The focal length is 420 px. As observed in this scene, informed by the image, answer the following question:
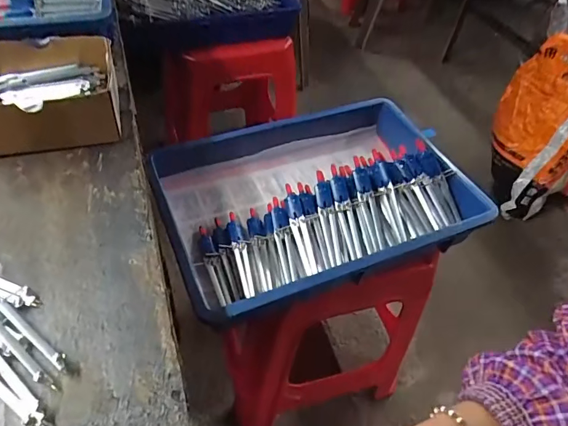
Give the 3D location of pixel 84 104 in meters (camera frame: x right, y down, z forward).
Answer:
(-0.205, -0.111, 0.424)

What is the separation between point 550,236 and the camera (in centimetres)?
138.7

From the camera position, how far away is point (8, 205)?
420 millimetres

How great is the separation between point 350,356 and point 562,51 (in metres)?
1.022

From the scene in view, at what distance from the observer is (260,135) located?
2.165 ft

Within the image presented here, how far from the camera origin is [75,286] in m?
0.373

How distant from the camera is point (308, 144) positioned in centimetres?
71.4

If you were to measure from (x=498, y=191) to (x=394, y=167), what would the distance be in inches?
33.98

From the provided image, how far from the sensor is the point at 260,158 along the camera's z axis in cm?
67.9

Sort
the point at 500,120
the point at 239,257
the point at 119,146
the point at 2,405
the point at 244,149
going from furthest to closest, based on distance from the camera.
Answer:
the point at 500,120, the point at 244,149, the point at 239,257, the point at 119,146, the point at 2,405

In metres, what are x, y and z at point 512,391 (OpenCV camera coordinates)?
(0.169, 0.132, 0.322)

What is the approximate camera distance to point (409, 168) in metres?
0.639

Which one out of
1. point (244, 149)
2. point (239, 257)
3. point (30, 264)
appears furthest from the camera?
point (244, 149)

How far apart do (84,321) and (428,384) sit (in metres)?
0.836

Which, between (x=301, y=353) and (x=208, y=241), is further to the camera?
(x=301, y=353)

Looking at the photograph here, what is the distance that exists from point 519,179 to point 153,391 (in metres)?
1.228

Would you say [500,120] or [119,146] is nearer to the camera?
[119,146]

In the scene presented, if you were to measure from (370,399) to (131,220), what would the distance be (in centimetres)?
73.1

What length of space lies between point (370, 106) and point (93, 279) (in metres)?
0.533

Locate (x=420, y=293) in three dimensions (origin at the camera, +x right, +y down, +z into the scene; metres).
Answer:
(0.212, 0.126, 0.669)

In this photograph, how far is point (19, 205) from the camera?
42.2 centimetres

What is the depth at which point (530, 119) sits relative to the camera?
125.5 centimetres

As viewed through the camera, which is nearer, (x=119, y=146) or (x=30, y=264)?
(x=30, y=264)
